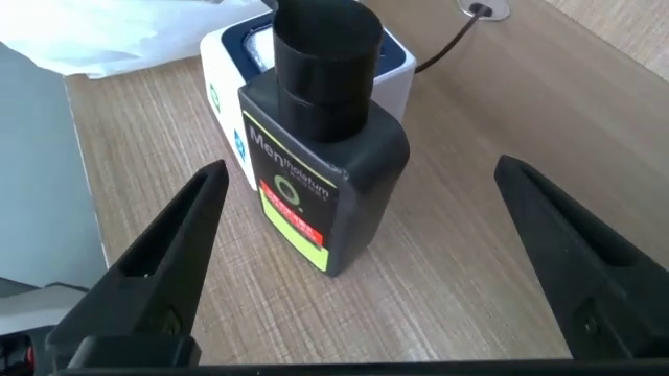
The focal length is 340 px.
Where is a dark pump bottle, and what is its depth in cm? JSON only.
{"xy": [328, 144], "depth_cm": 12.2}
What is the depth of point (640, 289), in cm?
6.9
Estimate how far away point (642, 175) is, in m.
0.25
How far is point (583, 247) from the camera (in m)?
0.08
